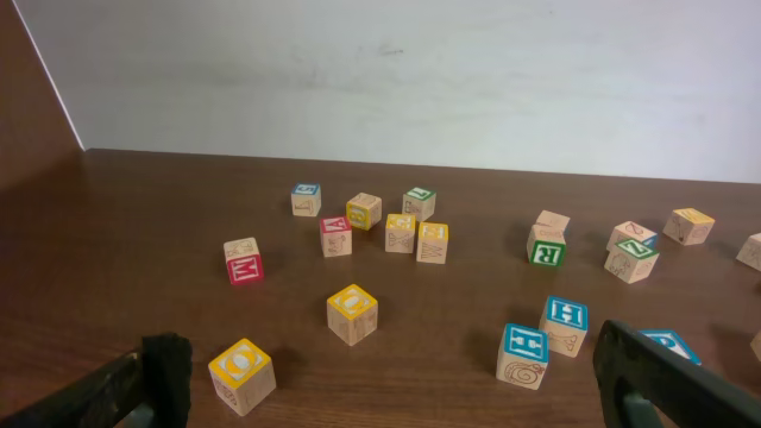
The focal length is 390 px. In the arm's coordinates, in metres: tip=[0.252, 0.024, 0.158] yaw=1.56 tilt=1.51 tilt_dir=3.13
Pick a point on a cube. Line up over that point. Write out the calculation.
Cube: at (241, 370)
Going straight down, the gripper lands: below the picture
Gap right in the picture ≈ -0.086 m
Gap up in the picture ≈ 0.100 m
Picture right, in the arm's axes = (cos(yaw), sin(yaw)) = (cos(1.56), sin(1.56)) = (0.011, 1.000)
Picture up, in the arm's axes = (-sin(yaw), cos(yaw)) = (-1.000, 0.011)
Move = gap right × picture right + gap up × picture up = -0.086 × (0.011, 1.000) + 0.100 × (-1.000, 0.011) = (-0.101, -0.085) m
Goal = tip + move = (0.252, 0.024) + (-0.101, -0.085) = (0.151, -0.061) m
Length of the move = √((-0.101)² + (-0.085)²) = 0.132 m
Already lined up (within 0.02 m)? 0.132 ≥ 0.02, so no
